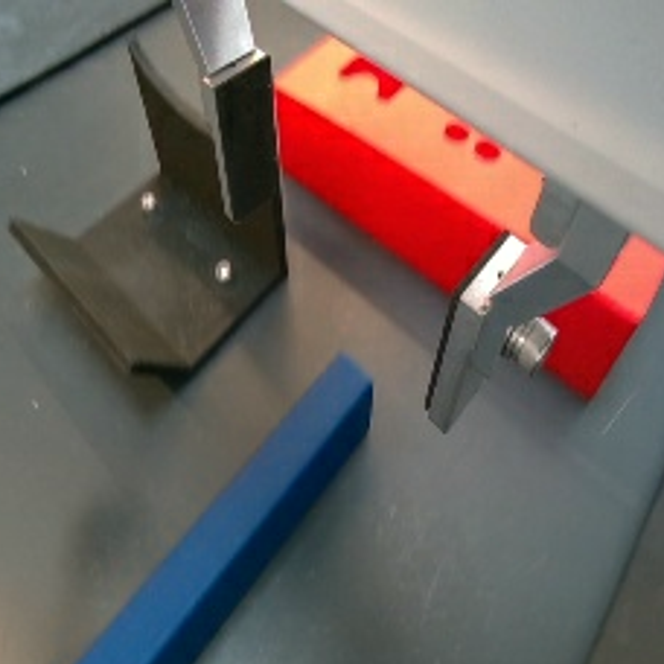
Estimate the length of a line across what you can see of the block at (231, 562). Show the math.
Actual size ≈ 3.5 cm
Endpoints: (191, 530), (254, 581)
Apparent size = √((254 - 191)² + (581 - 530)²) = 81 px
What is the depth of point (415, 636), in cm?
19.0
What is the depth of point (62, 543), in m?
0.212
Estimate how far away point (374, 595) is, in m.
0.198
